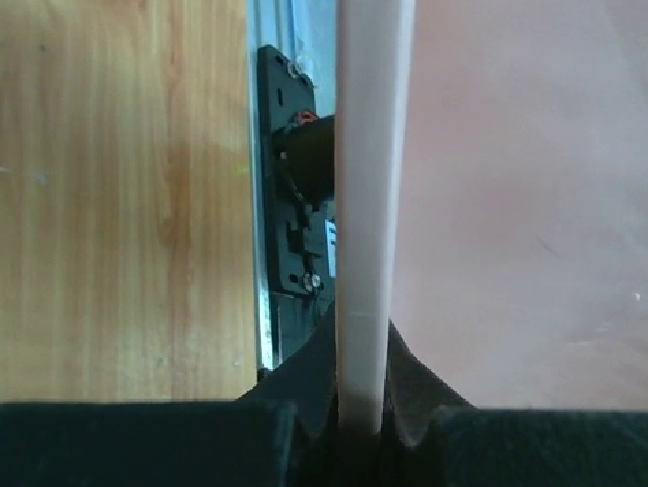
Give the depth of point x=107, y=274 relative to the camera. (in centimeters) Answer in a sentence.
Seen from the camera, point x=107, y=274 lies at a depth of 25.9 centimeters.
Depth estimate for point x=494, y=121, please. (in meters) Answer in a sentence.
From the viewpoint of this photo, point x=494, y=121 is 0.226 meters away.
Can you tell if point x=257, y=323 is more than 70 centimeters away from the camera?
no
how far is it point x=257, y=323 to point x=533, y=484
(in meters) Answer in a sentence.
Measured point to point, point x=257, y=323 and point x=533, y=484 are 0.327 meters apart.
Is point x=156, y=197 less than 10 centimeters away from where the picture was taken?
no
